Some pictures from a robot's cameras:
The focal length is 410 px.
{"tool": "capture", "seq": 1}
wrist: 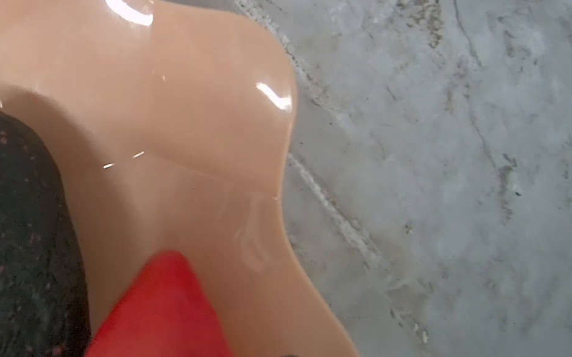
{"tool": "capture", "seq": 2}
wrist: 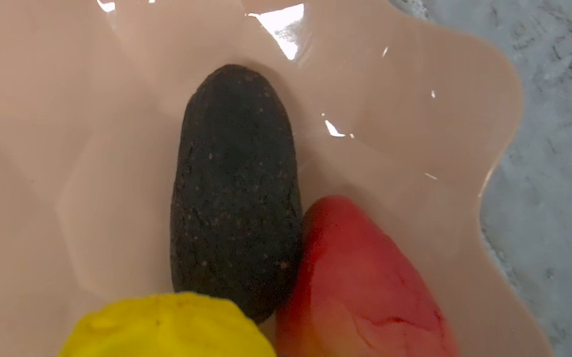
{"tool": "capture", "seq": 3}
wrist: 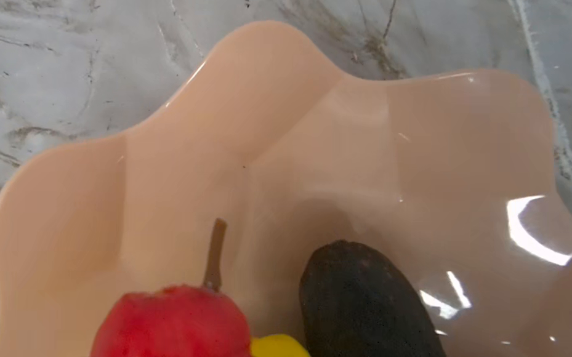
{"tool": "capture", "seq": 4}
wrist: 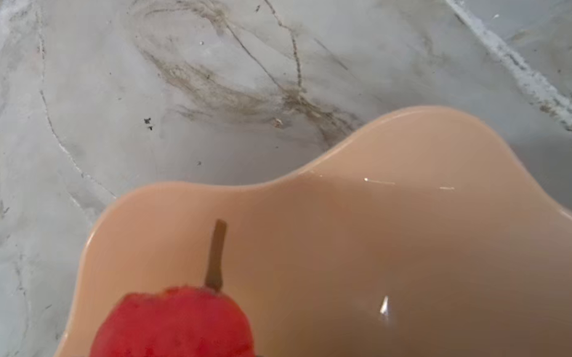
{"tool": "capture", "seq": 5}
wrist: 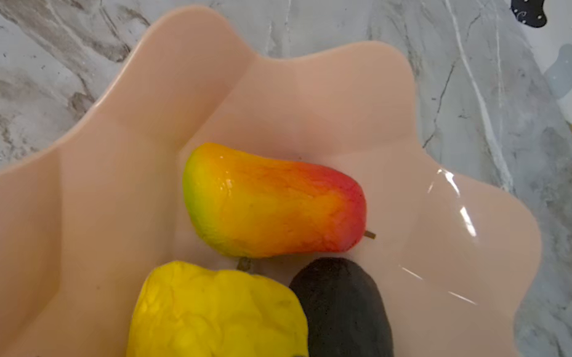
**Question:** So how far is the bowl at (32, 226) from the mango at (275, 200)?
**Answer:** About 0.087 metres.

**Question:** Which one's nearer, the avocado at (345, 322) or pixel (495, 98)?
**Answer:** The avocado at (345, 322).

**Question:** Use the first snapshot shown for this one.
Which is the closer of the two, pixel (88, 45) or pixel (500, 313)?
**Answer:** Pixel (88, 45).

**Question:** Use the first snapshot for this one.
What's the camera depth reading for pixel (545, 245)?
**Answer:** About 0.274 metres.

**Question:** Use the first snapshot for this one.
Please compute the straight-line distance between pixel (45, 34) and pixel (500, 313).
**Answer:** About 0.247 metres.

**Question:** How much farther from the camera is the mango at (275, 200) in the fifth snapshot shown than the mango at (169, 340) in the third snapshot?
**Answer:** 0.087 metres.

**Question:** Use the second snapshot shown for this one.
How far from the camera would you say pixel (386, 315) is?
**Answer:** About 0.138 metres.

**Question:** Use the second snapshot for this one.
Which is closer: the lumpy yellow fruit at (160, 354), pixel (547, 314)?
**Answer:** The lumpy yellow fruit at (160, 354).

